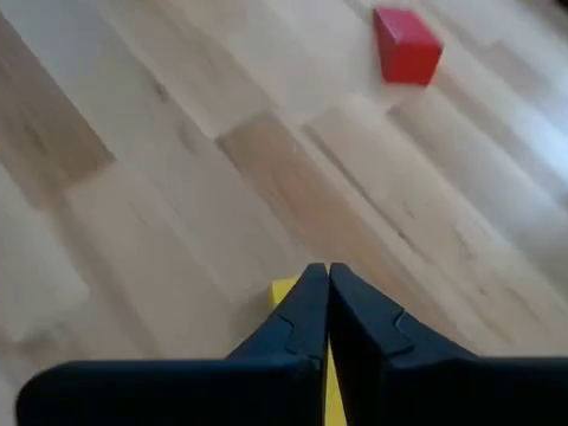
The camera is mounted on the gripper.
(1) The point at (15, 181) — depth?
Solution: 0.186 m
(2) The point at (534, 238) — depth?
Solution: 0.209 m
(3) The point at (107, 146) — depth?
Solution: 0.198 m
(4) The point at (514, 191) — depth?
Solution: 0.218 m
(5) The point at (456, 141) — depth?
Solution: 0.225 m
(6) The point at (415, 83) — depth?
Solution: 0.235 m
